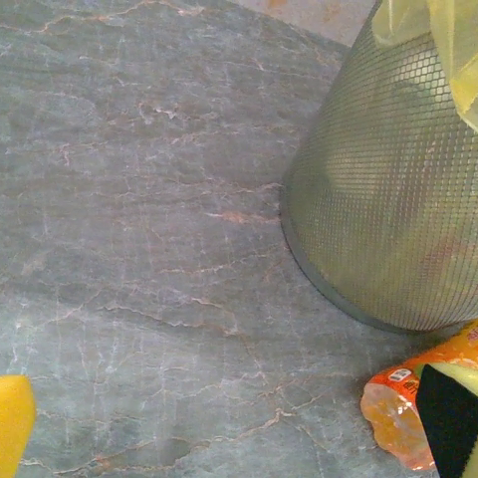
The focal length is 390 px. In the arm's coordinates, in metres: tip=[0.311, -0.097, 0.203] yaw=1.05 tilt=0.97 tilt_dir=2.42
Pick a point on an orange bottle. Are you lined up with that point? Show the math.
Orange bottle: at (398, 408)
Where the gripper would land if it went straight down: (145, 426)
Error right in the picture ≈ 0.160 m
Error up in the picture ≈ 0.010 m
Picture right, in the arm's axes = (cos(yaw), sin(yaw)) = (cos(1.05), sin(1.05)) = (0.498, 0.867)
Picture up, in the arm's axes = (-sin(yaw), cos(yaw)) = (-0.867, 0.498)
Move = error right × picture right + error up × picture up = 0.160 × (0.498, 0.867) + 0.010 × (-0.867, 0.498) = (0.071, 0.144) m
New position = tip + move = (0.311, -0.097) + (0.071, 0.144) = (0.382, 0.047) m
Length of the move = √(0.071² + 0.144²) = 0.161 m
Lined up (within 0.02 m)? 0.161 ≥ 0.02, so no
